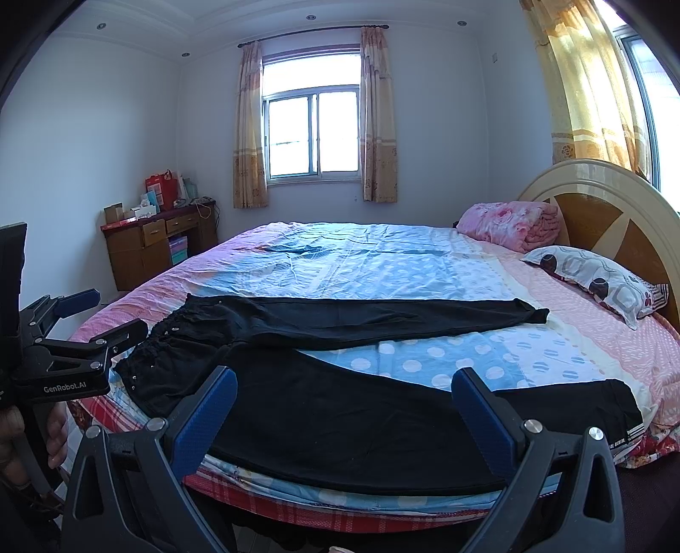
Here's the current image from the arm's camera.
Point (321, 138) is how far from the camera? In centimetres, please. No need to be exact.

Close to 227 centimetres.

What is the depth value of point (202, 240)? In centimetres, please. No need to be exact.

I'd say 236 centimetres.

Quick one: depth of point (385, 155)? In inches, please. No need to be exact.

Close to 82 inches.

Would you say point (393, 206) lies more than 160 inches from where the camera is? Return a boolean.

false

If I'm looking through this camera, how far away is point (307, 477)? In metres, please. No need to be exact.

Its depth is about 0.24 metres.

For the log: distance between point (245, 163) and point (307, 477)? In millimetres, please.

~2653 millimetres

